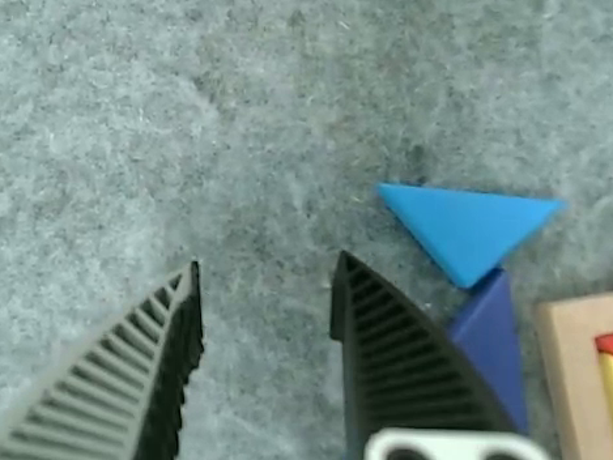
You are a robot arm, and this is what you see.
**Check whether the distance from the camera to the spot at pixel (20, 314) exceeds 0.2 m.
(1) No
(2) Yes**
1

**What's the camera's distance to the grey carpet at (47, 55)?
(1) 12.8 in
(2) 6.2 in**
2

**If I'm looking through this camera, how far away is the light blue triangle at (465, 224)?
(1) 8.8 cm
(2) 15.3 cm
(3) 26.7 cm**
2

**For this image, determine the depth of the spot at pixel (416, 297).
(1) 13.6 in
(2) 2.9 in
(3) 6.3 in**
3

